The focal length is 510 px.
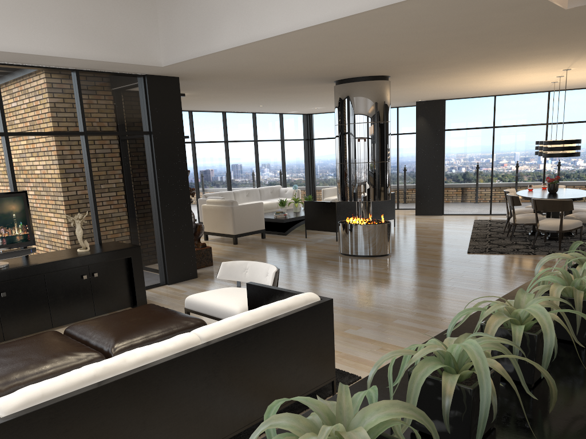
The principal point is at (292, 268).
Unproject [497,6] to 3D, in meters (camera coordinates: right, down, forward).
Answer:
(1.60, -2.06, 3.97)

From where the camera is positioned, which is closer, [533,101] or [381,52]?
[381,52]

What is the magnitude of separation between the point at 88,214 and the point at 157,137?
52.9 inches

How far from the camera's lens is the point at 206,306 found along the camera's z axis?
14.8 ft

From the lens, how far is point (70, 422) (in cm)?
211

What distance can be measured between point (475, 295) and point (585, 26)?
2.88 m

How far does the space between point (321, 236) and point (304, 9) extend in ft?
20.1

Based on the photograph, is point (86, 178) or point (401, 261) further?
point (401, 261)

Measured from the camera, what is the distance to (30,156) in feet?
18.2

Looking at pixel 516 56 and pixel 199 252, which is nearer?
pixel 516 56

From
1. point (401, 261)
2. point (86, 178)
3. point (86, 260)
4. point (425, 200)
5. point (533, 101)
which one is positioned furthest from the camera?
point (425, 200)

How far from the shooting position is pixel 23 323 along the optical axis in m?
5.04

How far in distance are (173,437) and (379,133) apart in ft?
20.2

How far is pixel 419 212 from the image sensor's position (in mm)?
12603

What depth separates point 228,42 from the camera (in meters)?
5.03

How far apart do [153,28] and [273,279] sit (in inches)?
133

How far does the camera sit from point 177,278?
7011 millimetres

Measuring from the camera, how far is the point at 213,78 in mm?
6944

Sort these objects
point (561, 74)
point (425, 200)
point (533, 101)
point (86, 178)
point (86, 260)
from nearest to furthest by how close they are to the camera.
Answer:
point (86, 260)
point (86, 178)
point (561, 74)
point (533, 101)
point (425, 200)

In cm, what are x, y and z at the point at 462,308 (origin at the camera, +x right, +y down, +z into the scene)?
(178, 43, 533)

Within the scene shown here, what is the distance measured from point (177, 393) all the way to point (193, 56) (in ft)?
13.7

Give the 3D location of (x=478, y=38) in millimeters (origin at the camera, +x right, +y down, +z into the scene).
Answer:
(1886, -2337, 5131)

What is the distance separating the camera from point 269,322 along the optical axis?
291 cm
